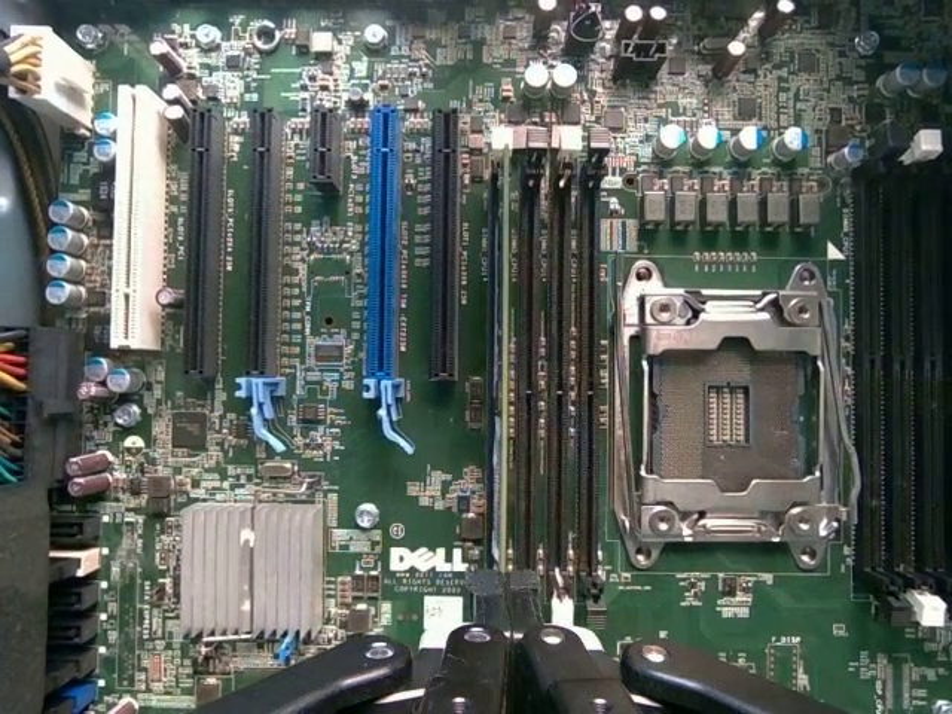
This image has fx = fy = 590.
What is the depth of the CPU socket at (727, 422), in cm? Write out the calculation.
Actual size ≈ 8.4 cm
Edge pixels: (727, 541), (729, 290)
Size in pixels = √((729 - 727)² + (541 - 290)²) = 251 px
Distance from the camera = focal length × actual size / size in pixels = 590 × 8.4 / 251 = 19.7 cm
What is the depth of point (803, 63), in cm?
20.2
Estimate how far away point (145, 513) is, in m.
0.20
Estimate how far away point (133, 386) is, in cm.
19.6
